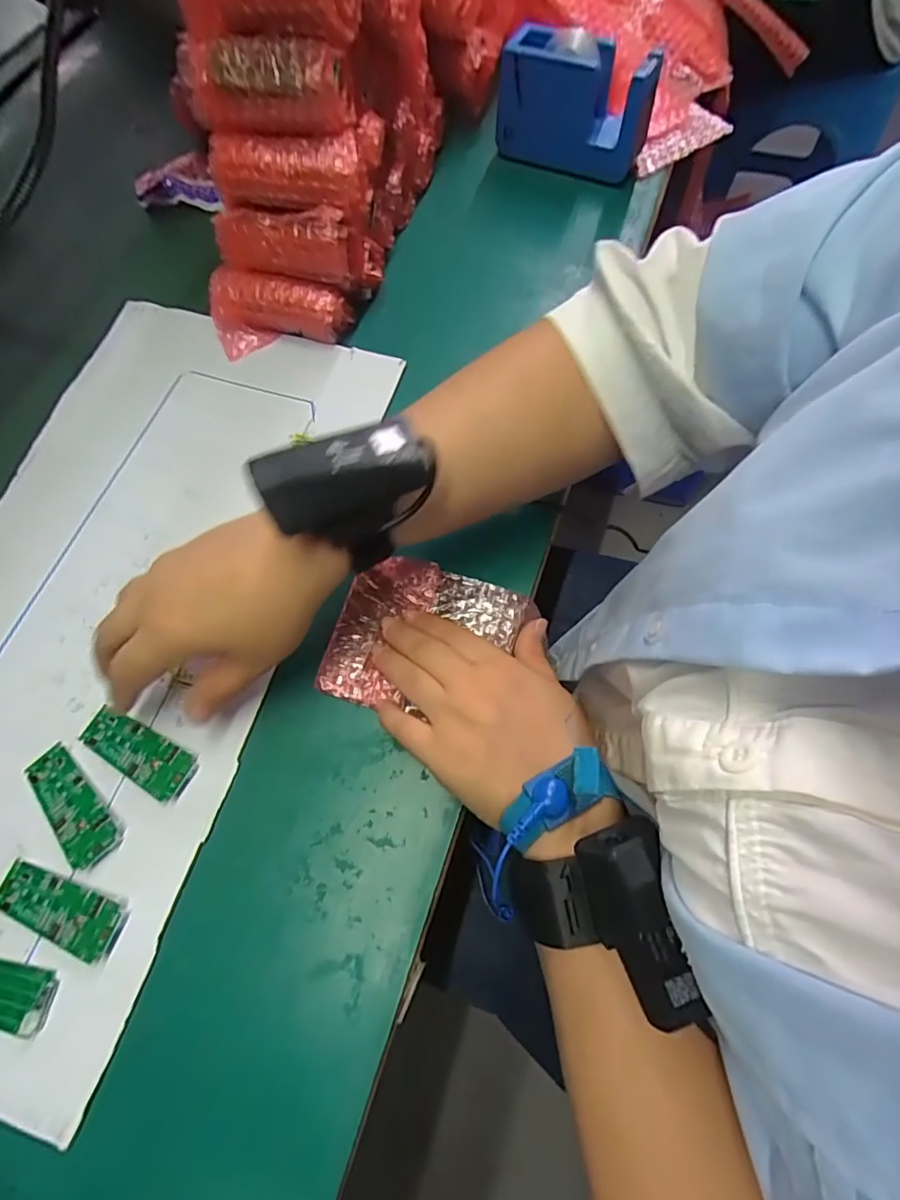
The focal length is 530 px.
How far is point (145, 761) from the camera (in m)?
0.307
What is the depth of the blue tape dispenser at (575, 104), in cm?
47.6
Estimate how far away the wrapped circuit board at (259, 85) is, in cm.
34.7
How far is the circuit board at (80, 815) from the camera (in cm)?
30.0
